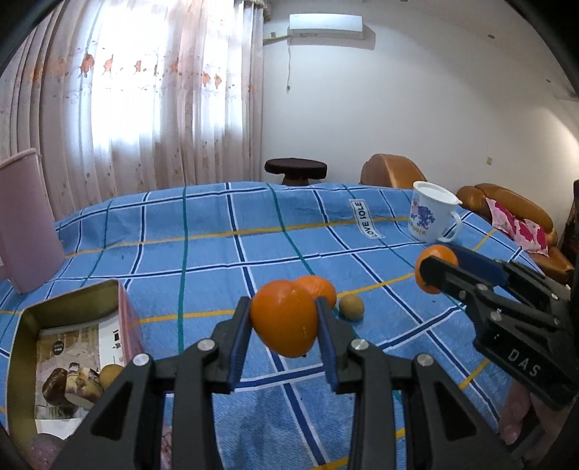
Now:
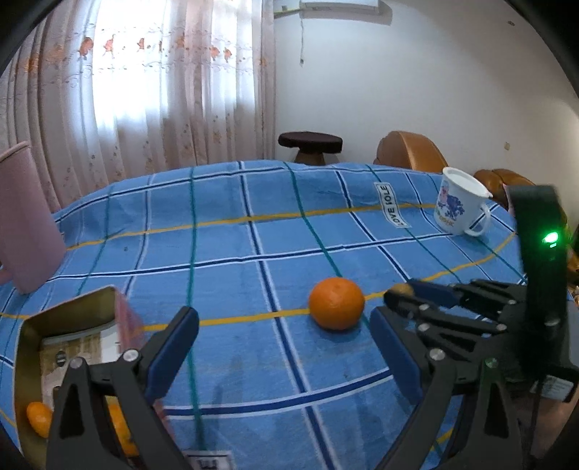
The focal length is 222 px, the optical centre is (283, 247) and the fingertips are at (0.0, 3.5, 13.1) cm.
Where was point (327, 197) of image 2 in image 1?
[305, 213]
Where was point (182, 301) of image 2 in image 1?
[174, 298]
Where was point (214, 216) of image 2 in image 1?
[203, 230]
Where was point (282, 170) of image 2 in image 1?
[265, 190]
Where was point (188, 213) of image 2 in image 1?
[179, 227]
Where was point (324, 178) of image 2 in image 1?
[302, 196]
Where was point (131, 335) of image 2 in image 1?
[129, 325]
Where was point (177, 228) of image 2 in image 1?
[169, 240]
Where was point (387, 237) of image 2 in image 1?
[361, 246]
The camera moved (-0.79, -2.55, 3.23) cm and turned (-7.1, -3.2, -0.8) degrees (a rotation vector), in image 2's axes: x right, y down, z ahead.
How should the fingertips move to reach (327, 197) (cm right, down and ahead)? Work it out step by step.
Same point in image 1: (305, 213)
Lens distortion: too large to triangulate
Depth by eye ≈ 32.8 cm
Right of the camera ≈ 6.8 cm
Down from the camera ≈ -7.7 cm
From the fingertips = (right, down, depth) − fingertips = (6.8, -7.7, 32.8) − (0.0, 3.5, 13.1) = (6.8, -11.2, 19.7) cm
Between the fingers? no
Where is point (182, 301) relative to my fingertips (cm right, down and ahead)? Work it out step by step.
Same point in image 1: (174, 298)
Lens distortion: large, but it has little effect on this depth
Without the rotation = (174, 298) rotated by (7.1, 3.2, 0.8) degrees = (190, 267)
Disparity in y = 267 − 301 = -34 px
Pixels from centre = 267 − 247 = 20 px
Depth = (focal length × move down − pixels from centre × move ahead) ÷ disparity = (222 × (-2.55) − 20 × 3.23) ÷ (-34) = (-566.1 − 64.6) ÷ (-34) = -630.7 ÷ (-34) = 18.6 cm
Right of the camera ≈ -9.4 cm
Down from the camera ≈ 5.0 cm
From the fingertips = (right, down, depth) − fingertips = (-9.4, 5.0, 18.6) − (0.0, 3.5, 13.1) = (-9.4, 1.5, 5.5) cm
Between the fingers? no
